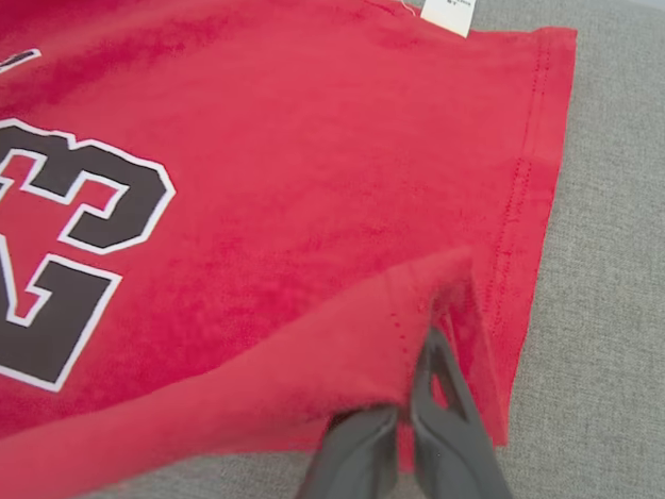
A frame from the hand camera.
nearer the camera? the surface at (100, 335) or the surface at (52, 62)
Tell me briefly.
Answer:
Going with the surface at (100, 335).
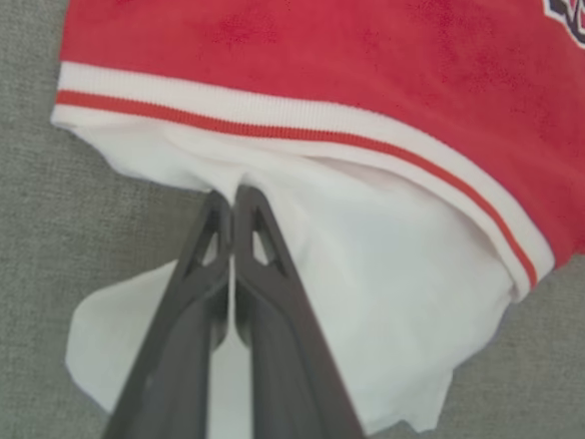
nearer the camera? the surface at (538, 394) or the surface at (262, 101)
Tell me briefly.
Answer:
Going with the surface at (262, 101).
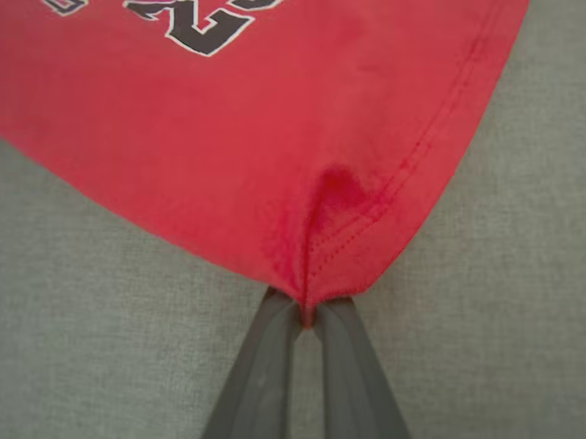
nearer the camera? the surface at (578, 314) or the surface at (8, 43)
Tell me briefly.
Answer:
Going with the surface at (578, 314).
